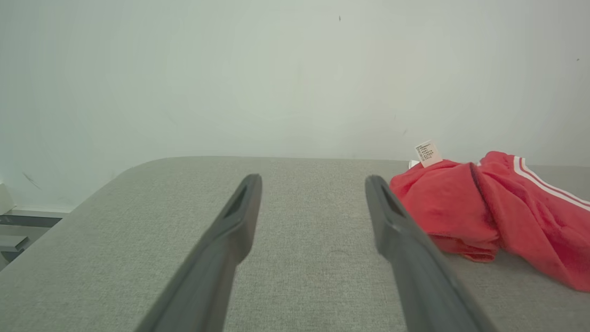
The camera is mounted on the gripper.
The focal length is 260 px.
Input: Farther one, pixel <172, 247> or pixel <242, 43>?
Output: pixel <242, 43>
Input: What's the spatial distance between pixel <172, 247> and pixel <107, 108> (inches)?
Output: 21.3 in
Input: Give me the range from the camera to pixel <126, 192>. I need it in inches.
Output: 15.3 in
Input: What depth would a depth sensor at the camera report for pixel <363, 45> (inches)?
Output: 22.2 in
Input: Between pixel <326, 166> and pixel <126, 192>, what's the distance (inches)?
Output: 12.4 in
Input: From the camera, how far is pixel <109, 74> (inches)?
Output: 23.9 in
